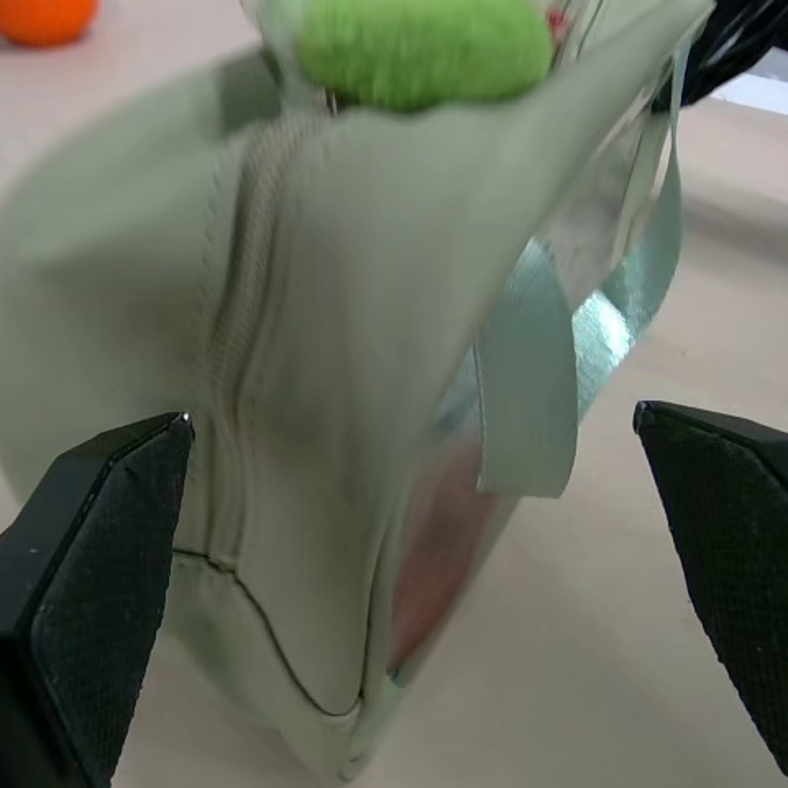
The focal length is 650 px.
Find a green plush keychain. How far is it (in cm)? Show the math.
Position in the image: (401, 56)
Edge pixels: (296, 55), (552, 55)
Size in pixels = 552 − 296 = 256 px
True size ≈ 4.1 cm
Distance = focal length × true size ÷ size in pixels = 650 × 4.1 ÷ 256 = 10.4 cm
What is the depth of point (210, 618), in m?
0.129
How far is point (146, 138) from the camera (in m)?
0.104
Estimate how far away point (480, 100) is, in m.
0.100
